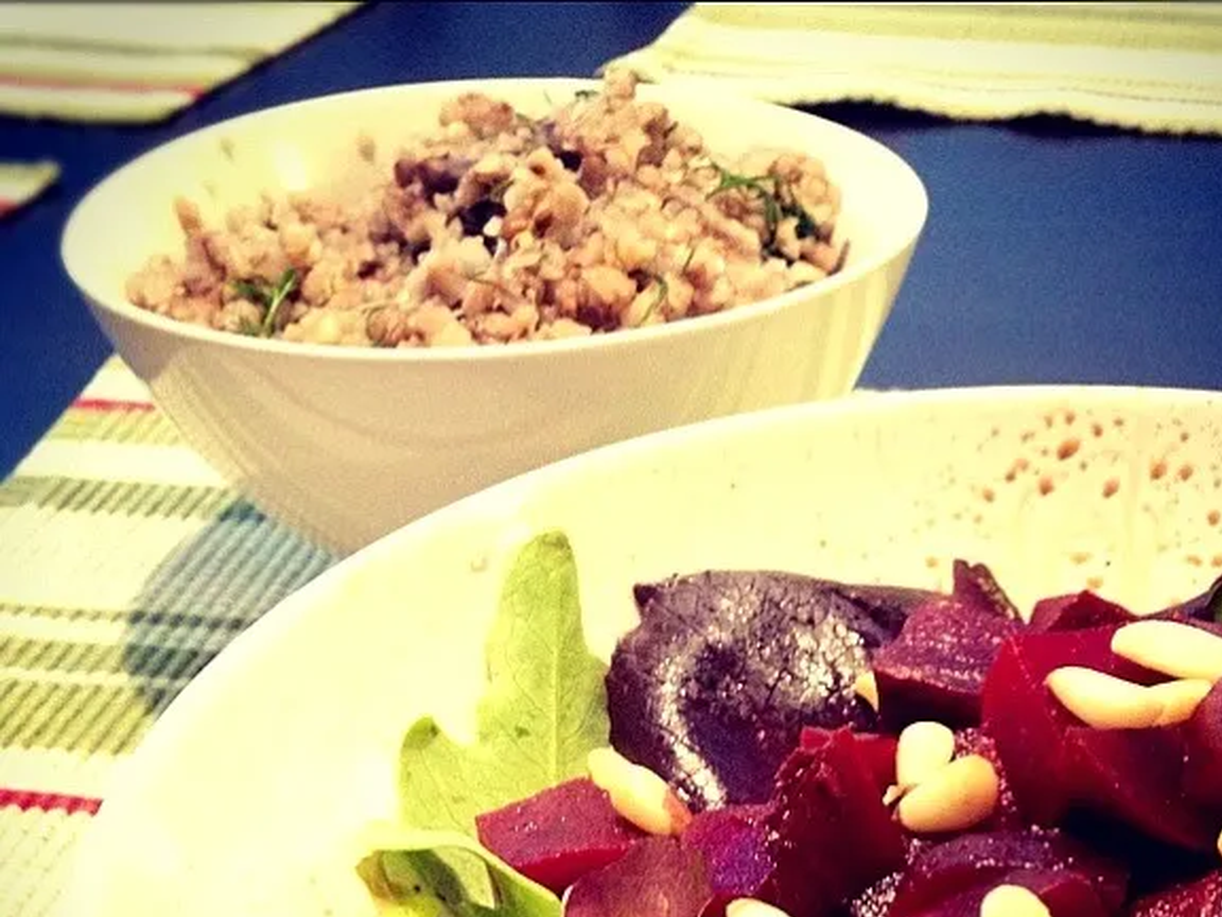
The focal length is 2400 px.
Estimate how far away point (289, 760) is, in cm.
28.2
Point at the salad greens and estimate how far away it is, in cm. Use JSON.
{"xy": [516, 703], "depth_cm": 29.4}
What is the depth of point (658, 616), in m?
0.299
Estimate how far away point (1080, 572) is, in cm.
32.3
